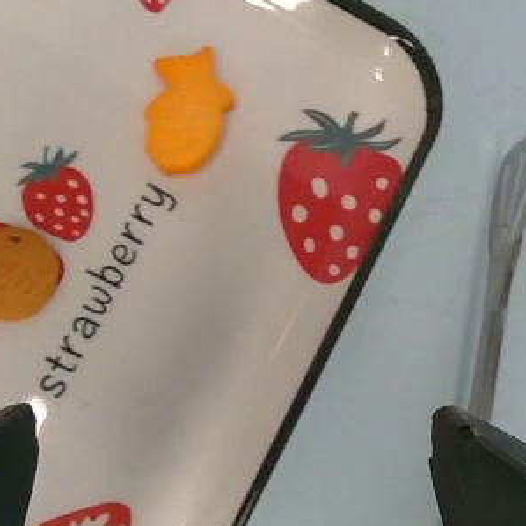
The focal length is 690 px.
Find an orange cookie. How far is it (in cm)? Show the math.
Location: (187, 115)
Edges: (145, 112), (233, 108)
Apparent size = √((233 - 145)² + (112 - 108)²) = 88 px
Real size ≈ 4.1 cm
Depth = focal length · real size / apparent size = 690 · 4.1 / 88 = 32.1 cm
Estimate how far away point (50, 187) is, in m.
0.314
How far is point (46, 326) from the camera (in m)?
0.310
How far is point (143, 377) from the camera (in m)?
0.314
